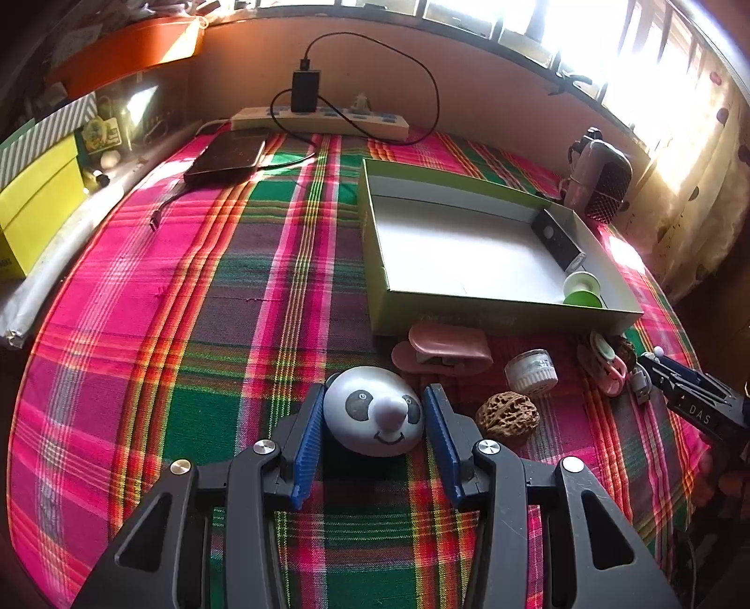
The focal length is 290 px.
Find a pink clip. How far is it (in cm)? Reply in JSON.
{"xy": [436, 347], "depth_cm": 12.6}
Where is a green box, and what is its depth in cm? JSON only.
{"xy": [451, 248], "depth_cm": 21.1}
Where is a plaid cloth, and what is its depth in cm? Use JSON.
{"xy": [178, 341], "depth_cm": 12.8}
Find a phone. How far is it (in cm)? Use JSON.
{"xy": [230, 159], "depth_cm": 22.9}
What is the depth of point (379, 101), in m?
0.404
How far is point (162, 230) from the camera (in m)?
0.175
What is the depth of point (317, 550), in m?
0.086
